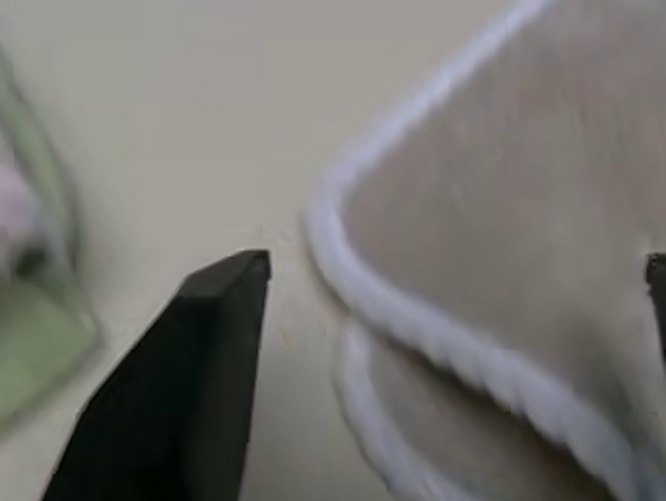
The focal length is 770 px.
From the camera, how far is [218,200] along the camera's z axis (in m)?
0.233

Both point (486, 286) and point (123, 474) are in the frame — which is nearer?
point (123, 474)

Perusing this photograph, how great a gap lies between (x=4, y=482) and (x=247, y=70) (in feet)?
0.465

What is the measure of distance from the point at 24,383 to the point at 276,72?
4.94 inches

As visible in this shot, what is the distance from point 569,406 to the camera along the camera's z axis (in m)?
0.183

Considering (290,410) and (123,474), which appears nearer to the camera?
(123,474)

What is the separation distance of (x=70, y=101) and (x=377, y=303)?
0.132m

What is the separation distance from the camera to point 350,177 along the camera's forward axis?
0.752ft

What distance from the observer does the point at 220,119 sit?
24.9 centimetres

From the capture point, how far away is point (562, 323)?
19.5 cm

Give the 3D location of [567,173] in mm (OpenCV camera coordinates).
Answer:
(68, -22, 216)

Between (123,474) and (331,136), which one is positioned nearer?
(123,474)

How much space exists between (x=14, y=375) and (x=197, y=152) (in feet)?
0.294

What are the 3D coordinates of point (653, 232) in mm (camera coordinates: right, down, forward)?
(87, -5, 203)

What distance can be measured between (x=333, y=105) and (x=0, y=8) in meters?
0.141

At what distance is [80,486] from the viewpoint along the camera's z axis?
7.7 centimetres

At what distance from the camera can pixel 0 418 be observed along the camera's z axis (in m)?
0.184

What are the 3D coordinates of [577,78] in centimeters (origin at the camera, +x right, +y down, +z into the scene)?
(7.6, -5.4, 23.2)

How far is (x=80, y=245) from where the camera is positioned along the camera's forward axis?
234 mm

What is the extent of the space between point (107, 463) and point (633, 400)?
0.141m

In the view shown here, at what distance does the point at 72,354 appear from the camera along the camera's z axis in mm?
192
